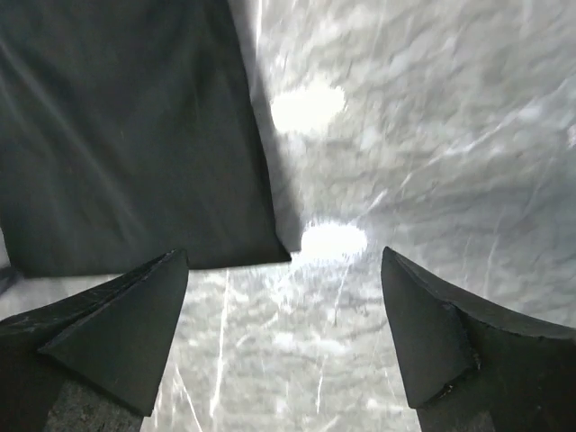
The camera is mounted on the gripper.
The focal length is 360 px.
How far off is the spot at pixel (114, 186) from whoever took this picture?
24.9 cm
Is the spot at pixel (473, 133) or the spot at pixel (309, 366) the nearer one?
the spot at pixel (473, 133)
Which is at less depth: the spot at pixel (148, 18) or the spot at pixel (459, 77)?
the spot at pixel (459, 77)
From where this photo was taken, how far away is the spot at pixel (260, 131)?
20.1 cm
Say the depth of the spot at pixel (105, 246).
26.2 cm
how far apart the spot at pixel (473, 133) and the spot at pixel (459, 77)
2.6 cm
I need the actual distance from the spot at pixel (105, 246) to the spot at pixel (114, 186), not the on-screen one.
4.7 cm
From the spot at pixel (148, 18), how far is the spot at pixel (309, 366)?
23.6 cm
